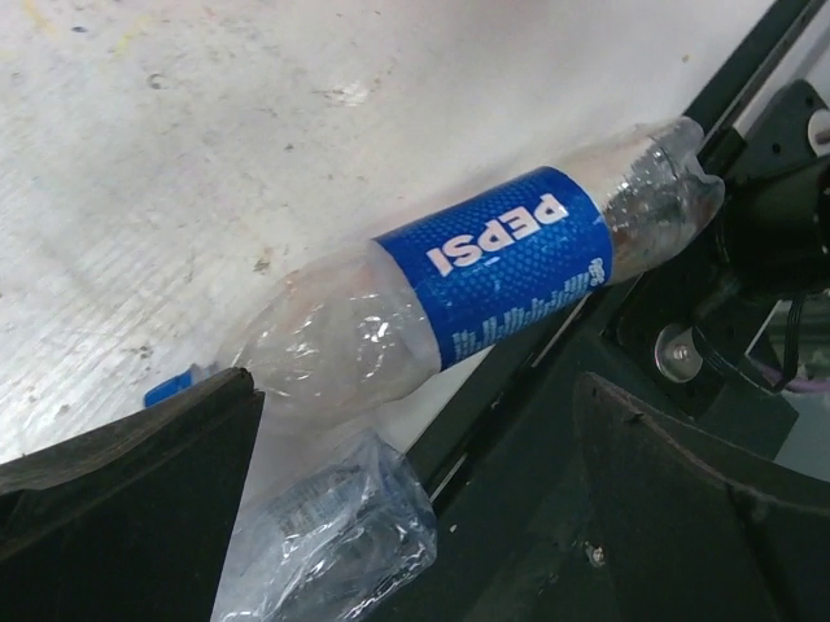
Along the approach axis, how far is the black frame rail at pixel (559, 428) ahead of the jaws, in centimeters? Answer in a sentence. Along where the gripper points, the separation between its tips and the black frame rail at pixel (559, 428) is 4.7 cm.
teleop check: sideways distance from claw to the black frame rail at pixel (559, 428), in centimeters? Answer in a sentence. The off-center distance of the black frame rail at pixel (559, 428) from the gripper centerline is 6.5 cm to the right.
